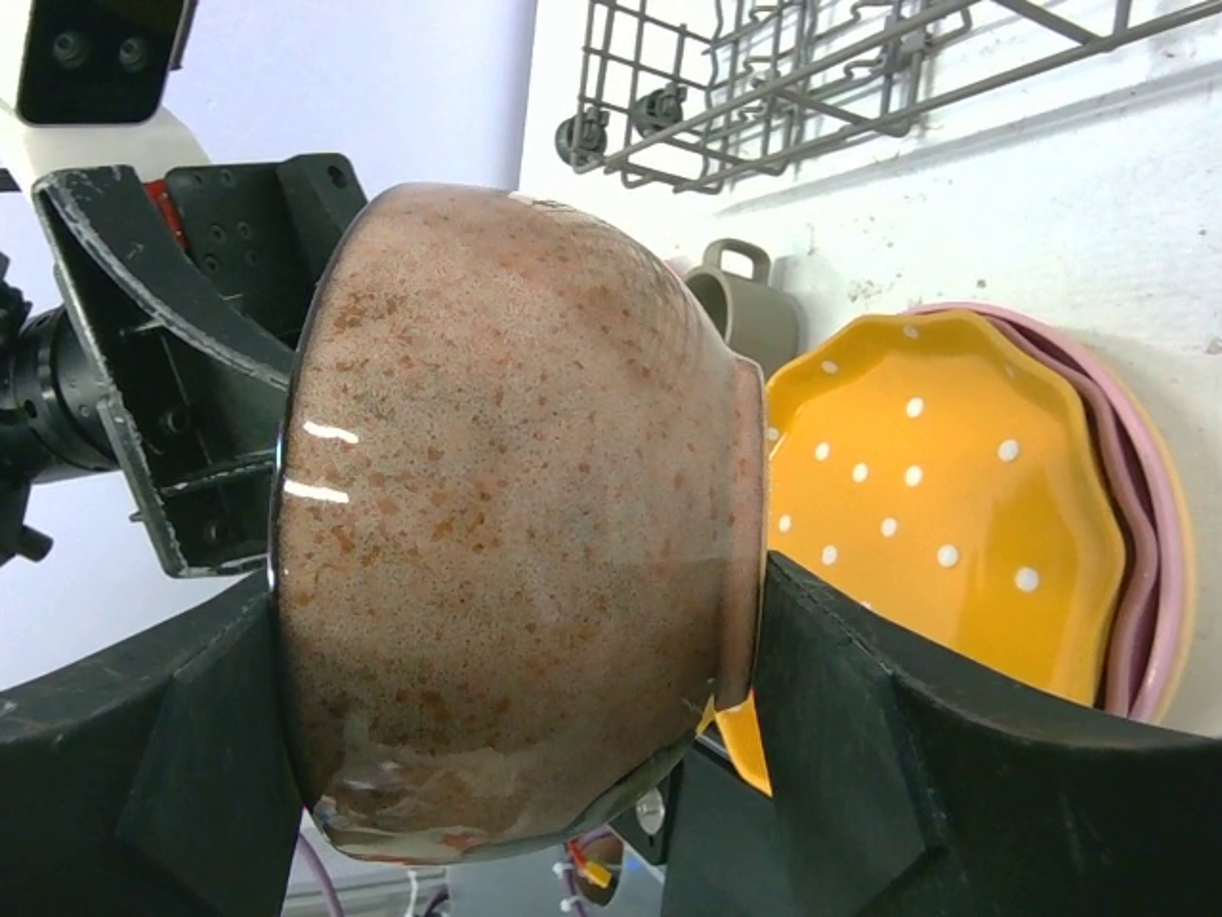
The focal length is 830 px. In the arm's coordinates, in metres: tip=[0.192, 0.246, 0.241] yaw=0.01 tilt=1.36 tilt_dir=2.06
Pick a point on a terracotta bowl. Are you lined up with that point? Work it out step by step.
Terracotta bowl: at (520, 507)
Where the gripper would land if it went straight down: (1139, 575)
Gap right in the image ≈ 0.037 m, ignoring height (the point only appears left of the landing spot because of the viewpoint)
Gap up in the image ≈ 0.004 m
Image right, in the arm's axes = (cos(yaw), sin(yaw)) = (cos(0.01), sin(0.01)) = (1.000, 0.010)
Image up, in the arm's axes = (-sin(yaw), cos(yaw)) = (-0.010, 1.000)
Move = gap right × image right + gap up × image up = 0.037 × (1.000, 0.010) + 0.004 × (-0.010, 1.000) = (0.037, 0.004) m
Goal = tip + move = (0.192, 0.246) + (0.037, 0.004) = (0.229, 0.250) m
Length of the move = √(0.037² + 0.004²) = 0.037 m
Lined up (within 0.02 m)? 0.037 ≥ 0.02, so no
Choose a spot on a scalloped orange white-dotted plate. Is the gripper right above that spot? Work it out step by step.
Scalloped orange white-dotted plate: at (942, 511)
Where the gripper would land if it went straight down: (1139, 575)
Gap right in the image ≈ -0.068 m
Gap up in the image ≈ 0.026 m
Image right, in the arm's axes = (cos(yaw), sin(yaw)) = (cos(0.01), sin(0.01)) = (1.000, 0.010)
Image up, in the arm's axes = (-sin(yaw), cos(yaw)) = (-0.010, 1.000)
Move = gap right × image right + gap up × image up = -0.068 × (1.000, 0.010) + 0.026 × (-0.010, 1.000) = (-0.068, 0.025) m
Goal = tip + move = (0.192, 0.246) + (-0.068, 0.025) = (0.124, 0.271) m
Length of the move = √((-0.068)² + 0.025²) = 0.072 m
Lined up (within 0.02 m)? 0.072 ≥ 0.02, so no
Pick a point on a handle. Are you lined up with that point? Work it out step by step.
Handle: at (722, 247)
Where the gripper would land if it went straight down: (1139, 575)
Gap right in the image ≈ -0.195 m
Gap up in the image ≈ 0.179 m
Image right, in the arm's axes = (cos(yaw), sin(yaw)) = (cos(0.01), sin(0.01)) = (1.000, 0.010)
Image up, in the arm's axes = (-sin(yaw), cos(yaw)) = (-0.010, 1.000)
Move = gap right × image right + gap up × image up = -0.195 × (1.000, 0.010) + 0.179 × (-0.010, 1.000) = (-0.197, 0.177) m
Goal = tip + move = (0.192, 0.246) + (-0.197, 0.177) = (-0.005, 0.423) m
Length of the move = √((-0.197)² + 0.177²) = 0.265 m
Lined up (within 0.02 m)? 0.265 ≥ 0.02, so no
